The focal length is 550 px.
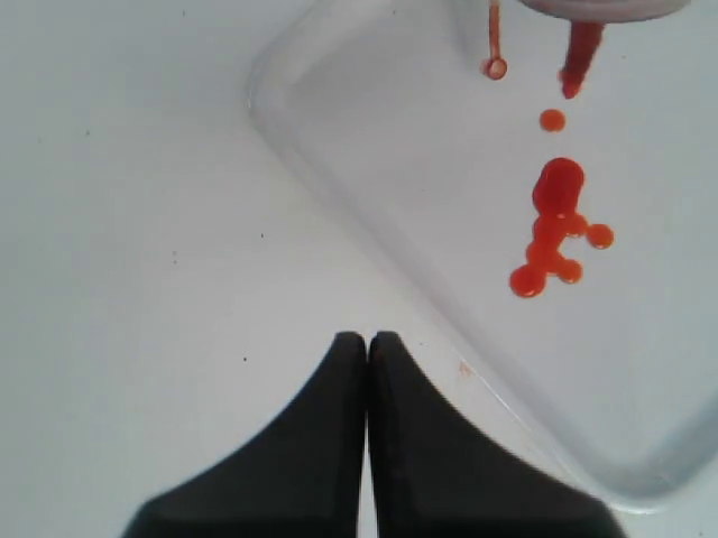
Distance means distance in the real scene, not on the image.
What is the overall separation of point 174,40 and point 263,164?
0.266 feet

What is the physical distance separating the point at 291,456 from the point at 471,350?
0.177m

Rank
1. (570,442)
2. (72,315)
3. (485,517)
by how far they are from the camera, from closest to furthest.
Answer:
(485,517)
(570,442)
(72,315)

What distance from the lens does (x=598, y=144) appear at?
0.246 metres

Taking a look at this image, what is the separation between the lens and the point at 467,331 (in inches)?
9.35

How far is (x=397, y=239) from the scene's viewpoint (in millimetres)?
249

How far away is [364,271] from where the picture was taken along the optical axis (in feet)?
0.816

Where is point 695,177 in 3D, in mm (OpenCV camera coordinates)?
(144, -30, 239)

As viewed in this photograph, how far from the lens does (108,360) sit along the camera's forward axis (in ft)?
0.840

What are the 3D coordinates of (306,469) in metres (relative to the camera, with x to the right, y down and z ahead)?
(-0.006, 0.026, 0.065)

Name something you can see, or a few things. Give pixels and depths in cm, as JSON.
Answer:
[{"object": "red sauce", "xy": [555, 219], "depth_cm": 24.2}, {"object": "white tray", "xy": [370, 147], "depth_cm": 25.8}]

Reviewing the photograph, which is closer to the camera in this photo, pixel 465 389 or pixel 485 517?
pixel 485 517

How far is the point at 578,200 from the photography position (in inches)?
9.55

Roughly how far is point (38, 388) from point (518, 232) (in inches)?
9.06

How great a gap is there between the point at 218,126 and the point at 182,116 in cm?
1.9

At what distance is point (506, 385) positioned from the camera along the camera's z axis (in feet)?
0.759

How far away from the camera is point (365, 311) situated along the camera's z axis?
24.6cm

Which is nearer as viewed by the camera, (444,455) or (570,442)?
(444,455)
